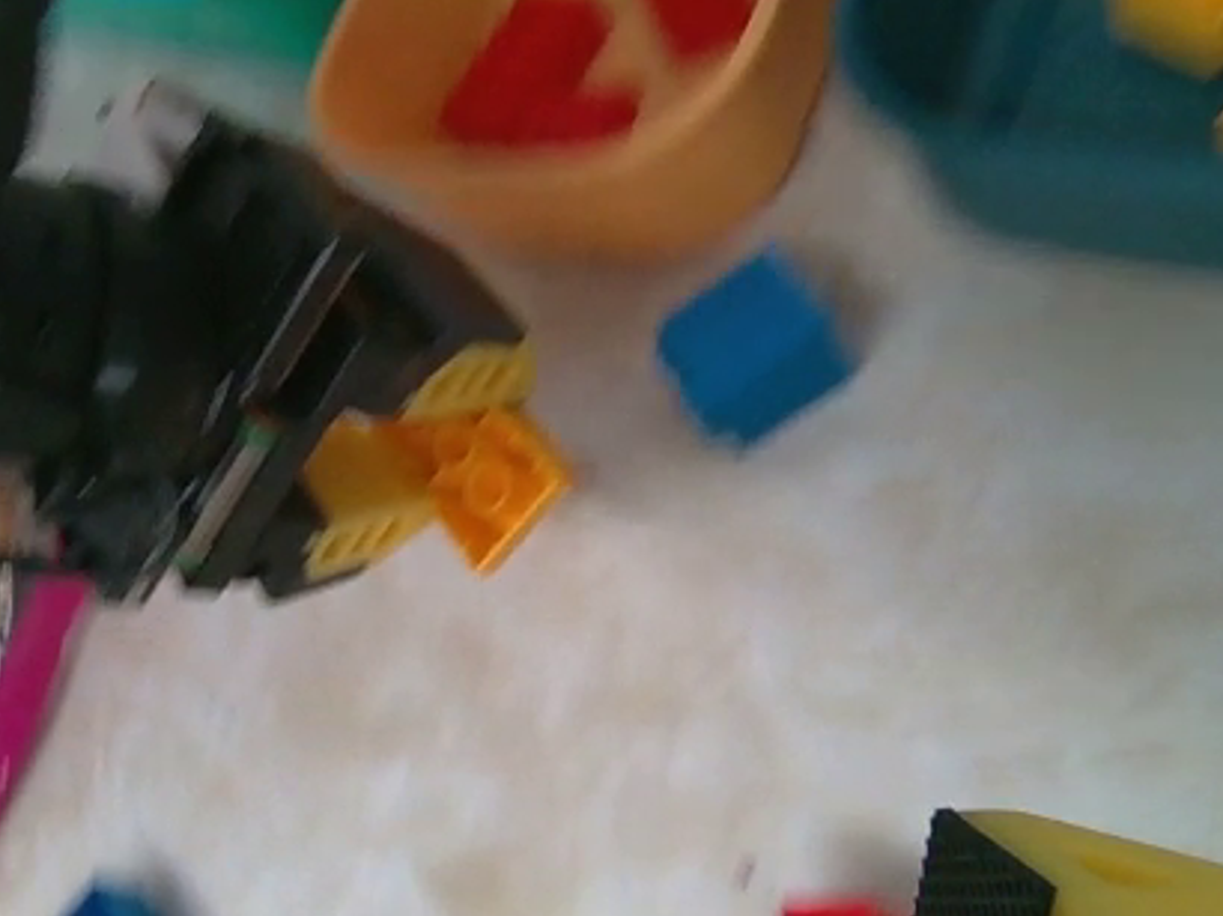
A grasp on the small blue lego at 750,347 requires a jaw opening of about 1.6 inches.
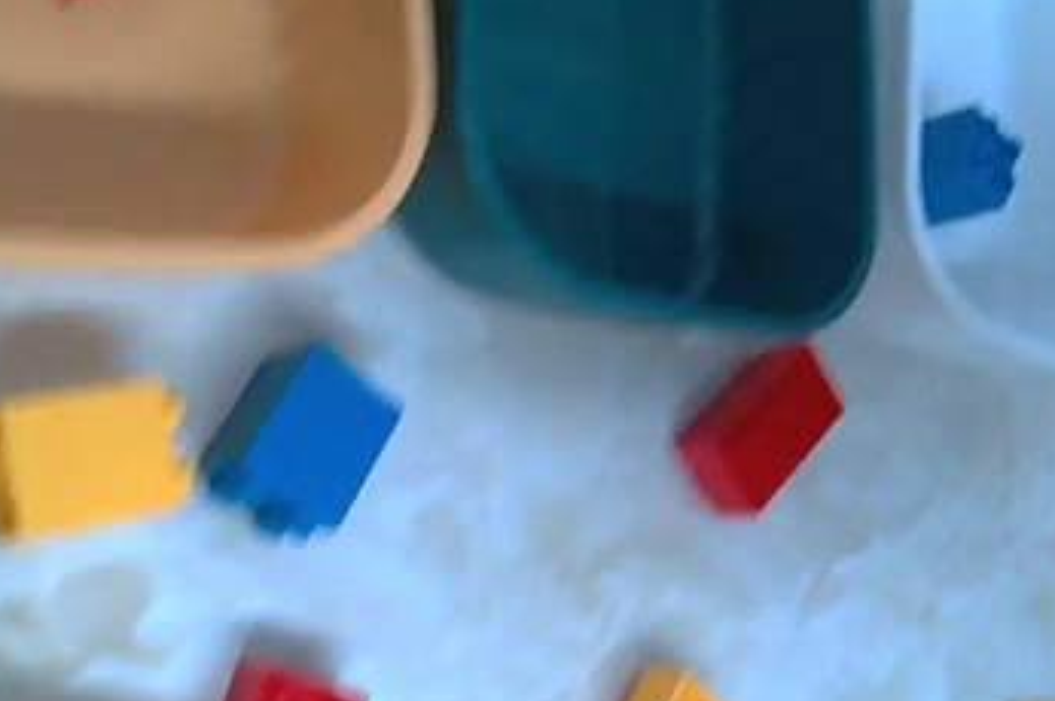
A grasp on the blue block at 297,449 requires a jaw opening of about 1.6 inches.
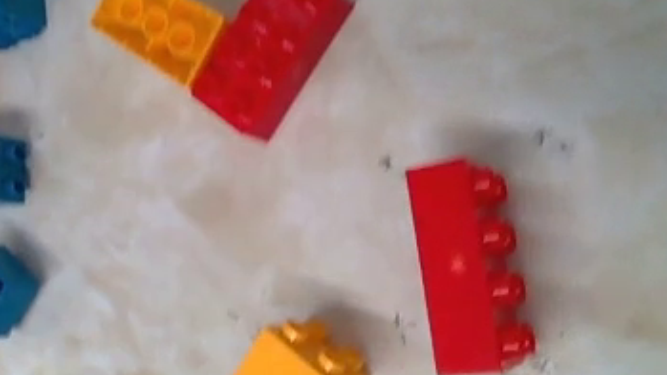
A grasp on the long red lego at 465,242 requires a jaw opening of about 1.0 inches.
